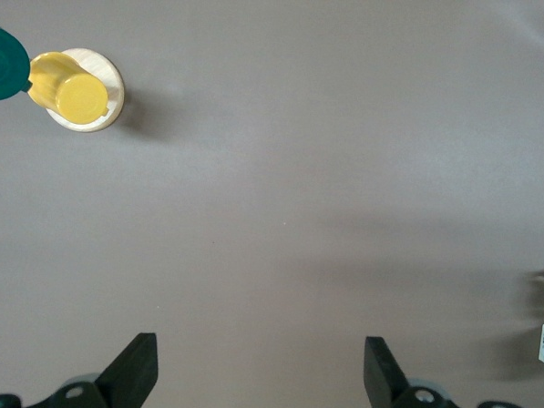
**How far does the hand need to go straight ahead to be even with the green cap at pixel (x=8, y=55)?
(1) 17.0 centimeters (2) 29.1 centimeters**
1

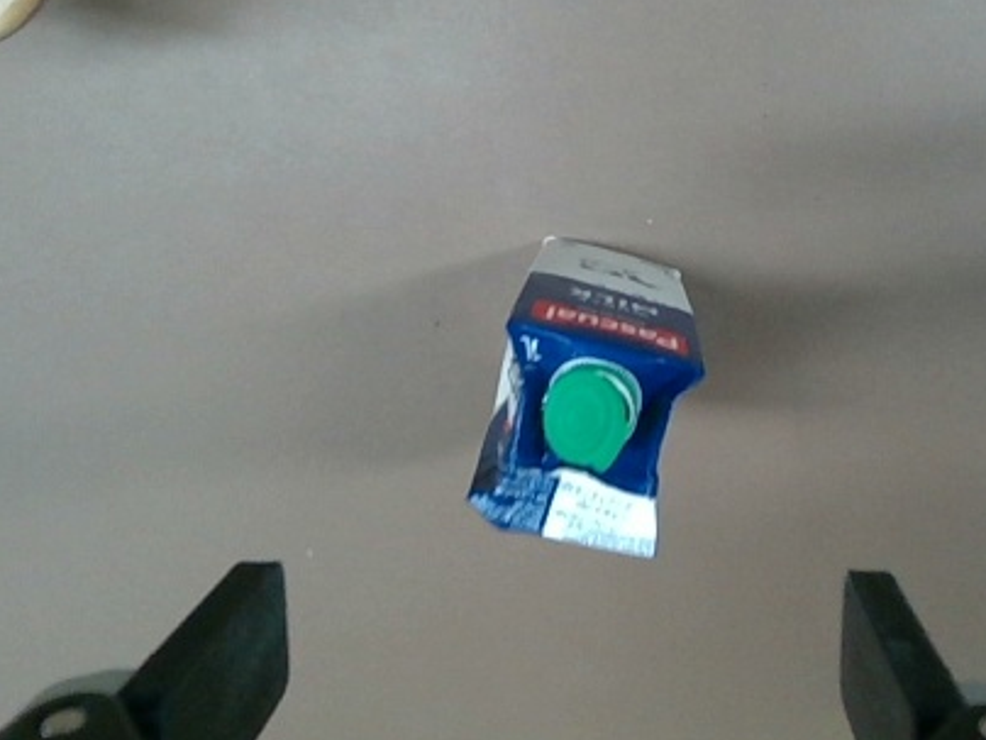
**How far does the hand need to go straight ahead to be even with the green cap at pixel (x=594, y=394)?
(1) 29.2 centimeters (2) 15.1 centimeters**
2

